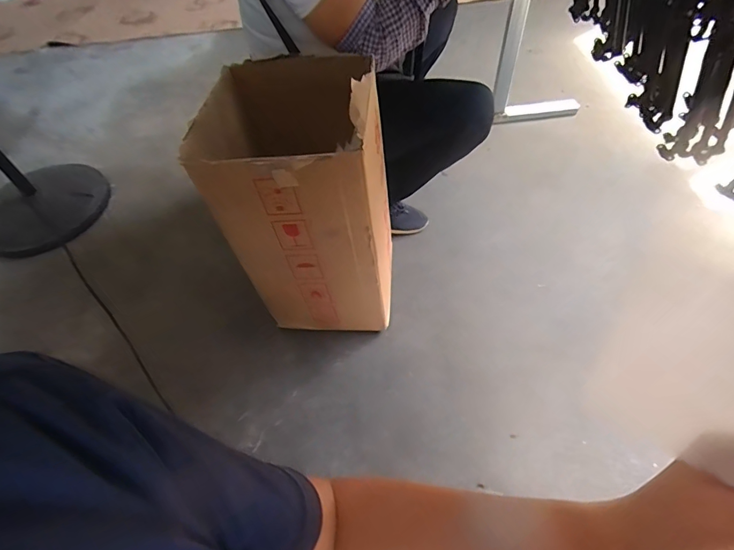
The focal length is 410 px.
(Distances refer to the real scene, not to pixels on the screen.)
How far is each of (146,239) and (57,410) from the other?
124.2cm

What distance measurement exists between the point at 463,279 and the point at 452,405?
353mm

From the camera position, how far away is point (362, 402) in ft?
3.019

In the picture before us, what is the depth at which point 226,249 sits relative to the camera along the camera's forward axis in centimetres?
135.0

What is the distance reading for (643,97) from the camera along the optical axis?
56.8 centimetres

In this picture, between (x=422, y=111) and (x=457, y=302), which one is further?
(x=457, y=302)

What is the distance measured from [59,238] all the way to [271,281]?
0.740m

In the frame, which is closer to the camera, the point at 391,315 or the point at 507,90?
the point at 391,315

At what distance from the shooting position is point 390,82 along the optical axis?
0.938 meters

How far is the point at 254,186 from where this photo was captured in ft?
2.157

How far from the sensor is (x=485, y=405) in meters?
0.897

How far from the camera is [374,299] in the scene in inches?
35.14

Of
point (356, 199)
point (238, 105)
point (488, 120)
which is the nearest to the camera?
point (356, 199)

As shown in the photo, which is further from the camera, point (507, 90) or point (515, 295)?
point (507, 90)

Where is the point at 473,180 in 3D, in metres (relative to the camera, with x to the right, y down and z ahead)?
(0.357, -0.318, 1.376)

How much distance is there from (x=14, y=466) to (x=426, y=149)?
937mm

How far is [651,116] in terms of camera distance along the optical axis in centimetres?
55.4

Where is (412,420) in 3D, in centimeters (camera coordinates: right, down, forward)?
(9.8, 31.0, 87.7)

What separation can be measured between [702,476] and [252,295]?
3.144ft

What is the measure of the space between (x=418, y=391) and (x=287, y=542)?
68.7 cm

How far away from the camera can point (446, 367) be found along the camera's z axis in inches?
37.08

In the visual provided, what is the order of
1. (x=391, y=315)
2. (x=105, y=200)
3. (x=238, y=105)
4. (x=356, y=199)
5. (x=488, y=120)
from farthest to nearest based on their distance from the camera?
(x=105, y=200) → (x=391, y=315) → (x=488, y=120) → (x=238, y=105) → (x=356, y=199)

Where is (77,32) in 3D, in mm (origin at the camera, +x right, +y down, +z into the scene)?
(-1283, -1077, 1825)
